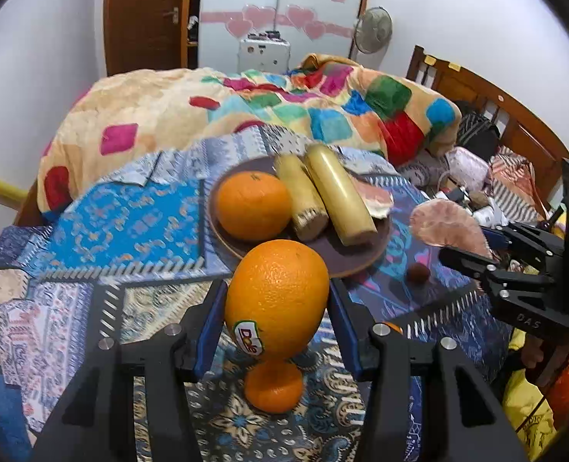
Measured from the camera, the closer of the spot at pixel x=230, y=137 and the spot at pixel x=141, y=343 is the spot at pixel x=141, y=343.
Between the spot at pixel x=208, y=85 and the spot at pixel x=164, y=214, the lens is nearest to the spot at pixel x=164, y=214.
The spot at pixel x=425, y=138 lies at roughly 540 millimeters from the camera.
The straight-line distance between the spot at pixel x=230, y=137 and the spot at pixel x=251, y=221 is 292 millimeters.
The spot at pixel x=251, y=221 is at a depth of 186 millimeters.
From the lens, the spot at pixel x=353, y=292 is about 198 millimeters away.
